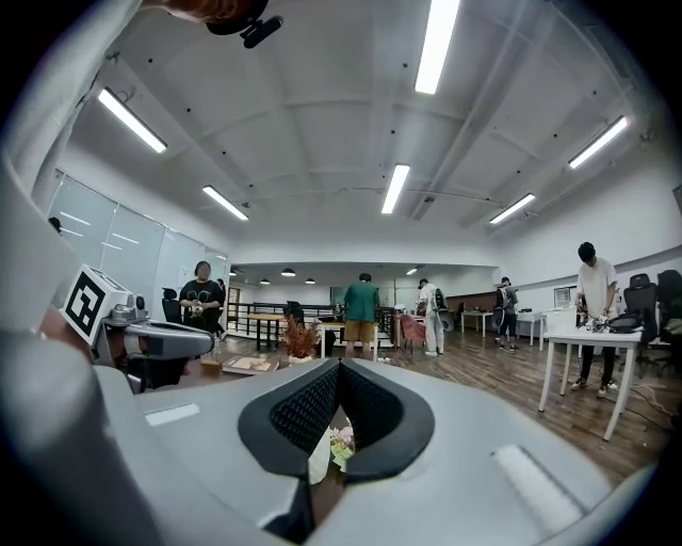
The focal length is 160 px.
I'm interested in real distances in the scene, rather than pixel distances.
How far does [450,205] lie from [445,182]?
3.687 feet

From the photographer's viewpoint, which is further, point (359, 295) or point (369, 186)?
point (369, 186)

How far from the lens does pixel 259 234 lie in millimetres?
4260

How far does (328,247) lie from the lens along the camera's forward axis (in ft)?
13.224

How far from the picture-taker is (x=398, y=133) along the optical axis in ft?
6.462

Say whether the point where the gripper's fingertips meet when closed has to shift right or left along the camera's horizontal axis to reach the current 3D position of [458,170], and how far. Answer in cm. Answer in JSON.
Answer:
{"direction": "right", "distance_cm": 202.3}

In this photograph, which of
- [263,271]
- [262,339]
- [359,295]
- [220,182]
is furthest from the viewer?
[263,271]

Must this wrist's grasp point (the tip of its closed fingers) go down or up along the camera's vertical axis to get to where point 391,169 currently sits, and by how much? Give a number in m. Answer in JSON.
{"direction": "up", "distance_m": 2.133}

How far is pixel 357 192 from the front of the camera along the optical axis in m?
3.443

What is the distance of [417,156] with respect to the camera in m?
2.320

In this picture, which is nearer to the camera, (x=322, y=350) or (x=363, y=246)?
(x=322, y=350)

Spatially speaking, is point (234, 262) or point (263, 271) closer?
point (234, 262)

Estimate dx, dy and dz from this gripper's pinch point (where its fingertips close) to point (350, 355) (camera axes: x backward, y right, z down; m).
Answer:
(-2.251, 0.143, 1.187)

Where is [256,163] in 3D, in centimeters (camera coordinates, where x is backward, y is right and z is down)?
(-260.3, -169.1, -223.7)

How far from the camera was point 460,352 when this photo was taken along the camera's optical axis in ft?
8.946

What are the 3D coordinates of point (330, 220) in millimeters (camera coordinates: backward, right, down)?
(-4166, -280, -1495)

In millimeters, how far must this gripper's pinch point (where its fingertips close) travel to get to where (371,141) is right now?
3131

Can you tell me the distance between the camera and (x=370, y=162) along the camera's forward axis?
2.625 metres

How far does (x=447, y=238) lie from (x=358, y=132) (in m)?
3.377

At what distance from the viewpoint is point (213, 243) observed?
136.09 inches

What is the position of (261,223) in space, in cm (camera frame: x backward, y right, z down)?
(-431.7, -233.6, -154.5)

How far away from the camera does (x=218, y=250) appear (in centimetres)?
365.4

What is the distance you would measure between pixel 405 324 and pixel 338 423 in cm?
324.4

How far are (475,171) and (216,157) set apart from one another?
488.2 cm

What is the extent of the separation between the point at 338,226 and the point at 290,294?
2.619 meters

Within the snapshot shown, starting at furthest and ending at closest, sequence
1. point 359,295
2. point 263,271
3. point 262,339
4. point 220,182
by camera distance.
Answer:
point 263,271, point 262,339, point 220,182, point 359,295

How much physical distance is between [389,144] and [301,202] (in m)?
2.471
